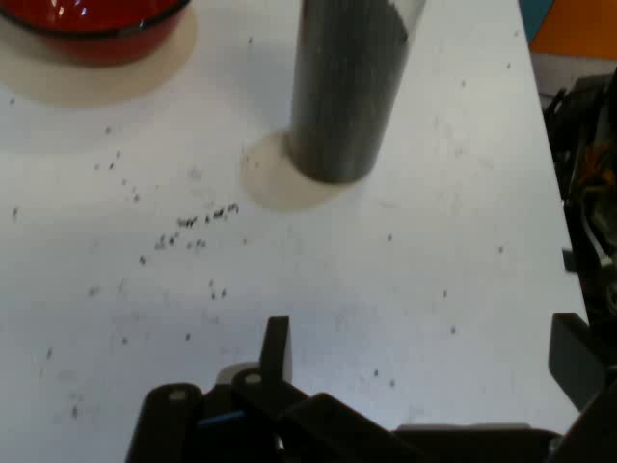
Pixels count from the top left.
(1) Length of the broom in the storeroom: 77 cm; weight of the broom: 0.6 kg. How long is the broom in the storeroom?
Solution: 77 cm
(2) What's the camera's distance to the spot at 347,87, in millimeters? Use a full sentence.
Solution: Relative to the camera, the spot at 347,87 sits at a depth of 323 mm.
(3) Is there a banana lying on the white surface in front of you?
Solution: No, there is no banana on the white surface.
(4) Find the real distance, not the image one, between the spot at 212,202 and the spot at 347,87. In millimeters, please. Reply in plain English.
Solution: Straight-line distance, the spot at 212,202 to the spot at 347,87: 123 mm.
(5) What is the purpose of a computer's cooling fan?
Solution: It moves air to carry heat away from the computer's parts so they don't overheat.
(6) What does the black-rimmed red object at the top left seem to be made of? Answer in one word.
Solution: Metal
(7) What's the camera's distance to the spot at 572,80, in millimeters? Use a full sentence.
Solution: Measured from the camera, the spot at 572,80 is 1290 mm away.
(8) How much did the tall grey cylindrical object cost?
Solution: Can't tell from the photo.
